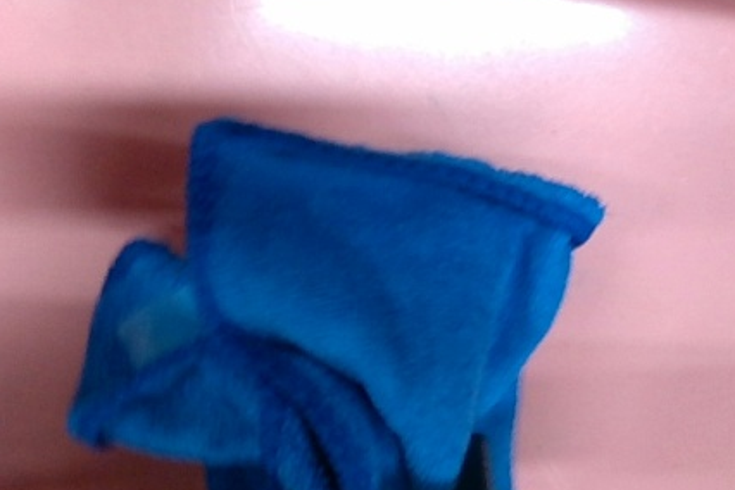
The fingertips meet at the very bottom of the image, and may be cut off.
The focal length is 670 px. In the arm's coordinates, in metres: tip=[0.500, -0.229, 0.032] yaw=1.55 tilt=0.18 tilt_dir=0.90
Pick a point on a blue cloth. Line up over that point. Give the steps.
Blue cloth: pixel (356, 332)
Spot straight below the gripper: (400, 471)
Gap right in the image ≈ -0.009 m
Gap up in the image ≈ 0.046 m
Image right, in the arm's axes = (cos(yaw), sin(yaw)) = (cos(1.55), sin(1.55)) = (0.021, 1.000)
Image up, in the arm's axes = (-sin(yaw), cos(yaw)) = (-1.000, 0.021)
Move = gap right × image right + gap up × image up = -0.009 × (0.021, 1.000) + 0.046 × (-1.000, 0.021) = (-0.046, -0.008) m
Goal = tip + move = (0.500, -0.229) + (-0.046, -0.008) = (0.454, -0.237) m
Length of the move = √((-0.046)² + (-0.008)²) = 0.047 m
Already lined up (within 0.02 m)? 0.047 ≥ 0.02, so no
